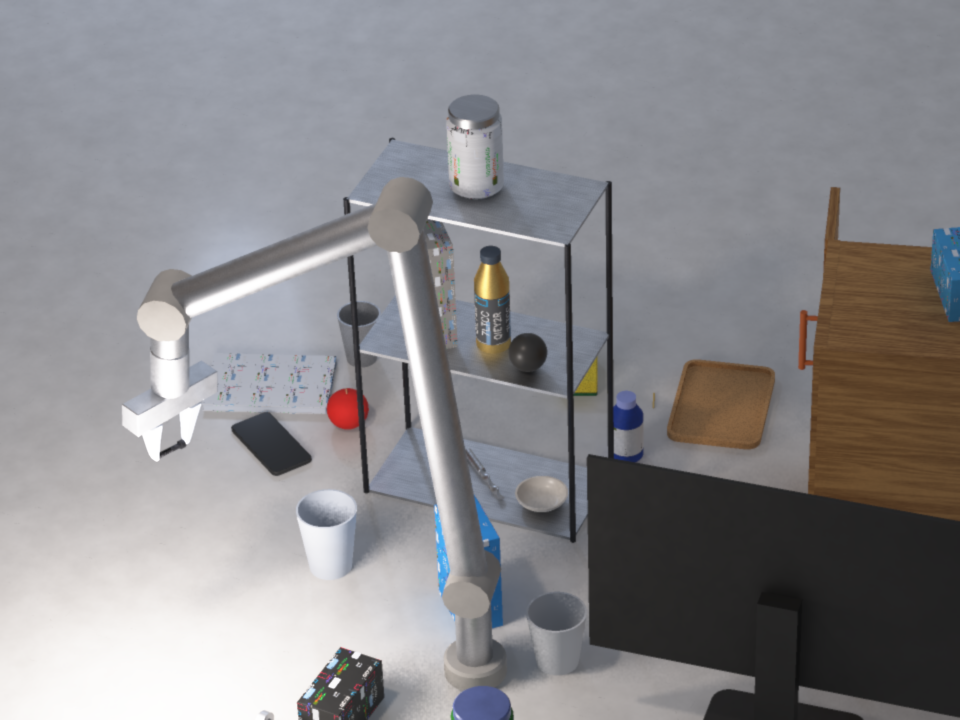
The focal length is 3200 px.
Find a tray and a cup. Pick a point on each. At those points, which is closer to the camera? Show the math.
Tray: at (721, 404), depth ≈ 500.7 cm
Cup: at (556, 631), depth ≈ 446.4 cm
Depths: 446.4 < 500.7
Answer: cup
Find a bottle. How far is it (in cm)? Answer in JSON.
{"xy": [492, 303], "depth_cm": 463.0}
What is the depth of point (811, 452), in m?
4.38
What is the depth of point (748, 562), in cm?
421.5
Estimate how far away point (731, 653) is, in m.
4.32
